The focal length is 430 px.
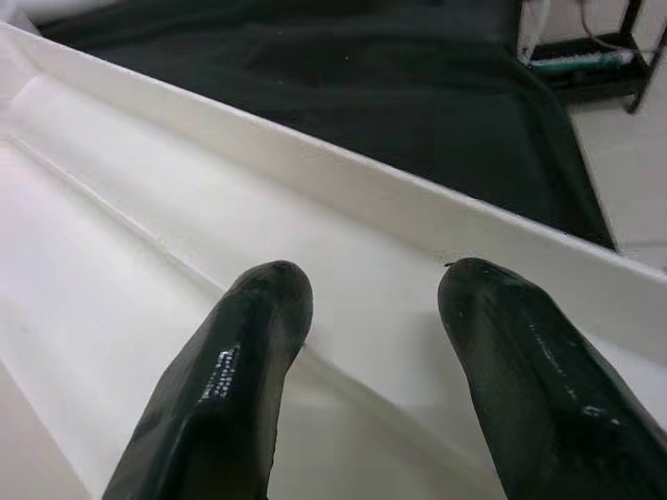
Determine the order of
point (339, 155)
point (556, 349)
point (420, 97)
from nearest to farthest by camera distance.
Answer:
point (556, 349), point (339, 155), point (420, 97)

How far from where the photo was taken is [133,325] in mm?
143

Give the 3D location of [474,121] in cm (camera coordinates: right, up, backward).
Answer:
(5.6, 5.3, -17.4)

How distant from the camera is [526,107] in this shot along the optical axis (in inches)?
6.91

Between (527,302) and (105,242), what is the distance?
0.535 ft

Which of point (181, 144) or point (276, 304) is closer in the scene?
point (276, 304)

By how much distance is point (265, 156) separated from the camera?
16.2cm

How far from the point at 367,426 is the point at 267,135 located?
10.6 cm

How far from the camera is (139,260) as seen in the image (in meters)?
0.159

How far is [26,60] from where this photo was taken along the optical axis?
0.254 meters

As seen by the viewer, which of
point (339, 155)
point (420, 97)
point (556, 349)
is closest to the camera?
point (556, 349)

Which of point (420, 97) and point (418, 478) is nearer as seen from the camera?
point (418, 478)

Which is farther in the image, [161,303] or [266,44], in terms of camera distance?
[266,44]

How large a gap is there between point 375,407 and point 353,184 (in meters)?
0.069

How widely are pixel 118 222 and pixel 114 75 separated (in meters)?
0.084

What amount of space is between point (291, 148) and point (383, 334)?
7.4 centimetres

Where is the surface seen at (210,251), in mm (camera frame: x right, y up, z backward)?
(-47, -1, -152)

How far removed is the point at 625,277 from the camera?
3.75 inches

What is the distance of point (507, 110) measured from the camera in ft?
0.576

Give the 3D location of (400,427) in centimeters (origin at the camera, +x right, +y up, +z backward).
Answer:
(1.5, -4.3, -10.1)

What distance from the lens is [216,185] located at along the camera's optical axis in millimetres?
172

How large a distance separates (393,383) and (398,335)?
0.043ft

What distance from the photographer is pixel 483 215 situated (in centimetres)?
11.3
